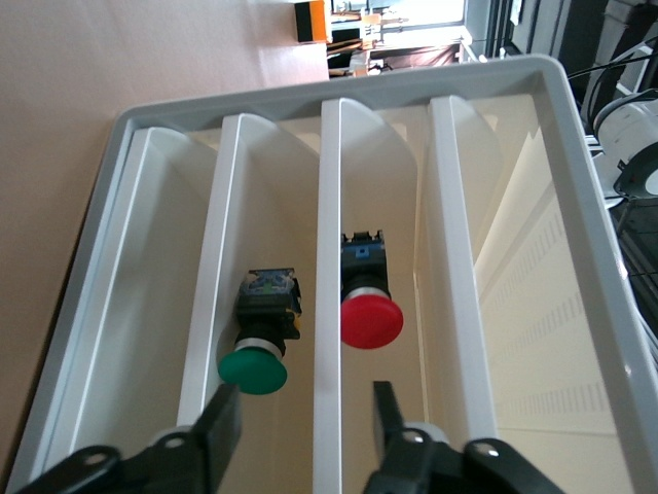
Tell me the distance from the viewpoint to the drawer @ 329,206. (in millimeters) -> 214 millimeters
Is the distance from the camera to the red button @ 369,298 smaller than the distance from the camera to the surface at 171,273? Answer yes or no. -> yes
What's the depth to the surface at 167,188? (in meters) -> 0.290 meters
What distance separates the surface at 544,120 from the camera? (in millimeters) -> 231 millimeters
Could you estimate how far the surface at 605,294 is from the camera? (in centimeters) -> 17.9 centimeters
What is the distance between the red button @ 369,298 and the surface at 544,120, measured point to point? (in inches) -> 5.8 inches
